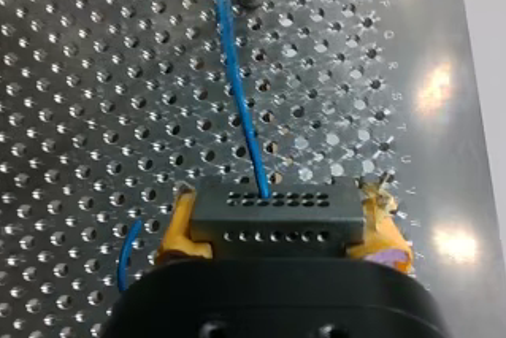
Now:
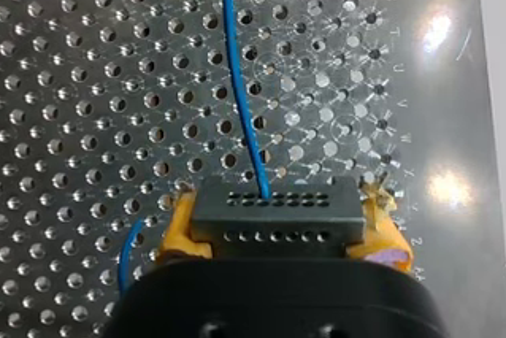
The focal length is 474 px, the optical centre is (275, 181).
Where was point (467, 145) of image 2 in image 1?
[480, 216]
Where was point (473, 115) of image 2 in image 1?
[484, 188]
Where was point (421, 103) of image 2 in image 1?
[435, 178]
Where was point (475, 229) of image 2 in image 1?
[491, 295]
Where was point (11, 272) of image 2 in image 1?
out of view
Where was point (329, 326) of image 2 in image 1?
on the gripper
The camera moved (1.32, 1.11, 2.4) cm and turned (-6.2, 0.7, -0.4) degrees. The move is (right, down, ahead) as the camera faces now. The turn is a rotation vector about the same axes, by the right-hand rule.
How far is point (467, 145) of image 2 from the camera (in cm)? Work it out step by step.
Match in image 1: (480, 216)
Lens distortion: small
Without the rotation = (480, 216) rotated by (6.2, -0.7, 0.4) degrees = (473, 166)
Shift in y = 166 - 145 = 21 px
Pixels from centre = 166 - 181 = -15 px
Depth = (focal length × move down - pixels from centre × move ahead) / shift = (474 × 1.11 - (-15) × 2.4) / 21 = (526.14 - (-36)) / 21 = 562.14 / 21 = 26.8 cm
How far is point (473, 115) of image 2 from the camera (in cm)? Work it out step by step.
Match in image 1: (484, 188)
Lens distortion: small
Without the rotation = (484, 188) rotated by (6.2, -0.7, 0.4) degrees = (478, 138)
Shift in y = 138 - 115 = 23 px
Pixels from centre = 138 - 181 = -43 px
Depth = (focal length × move down - pixels from centre × move ahead) / shift = (474 × 1.11 - (-43) × 2.4) / 23 = (526.14 - (-103.2)) / 23 = 629.34 / 23 = 27.4 cm
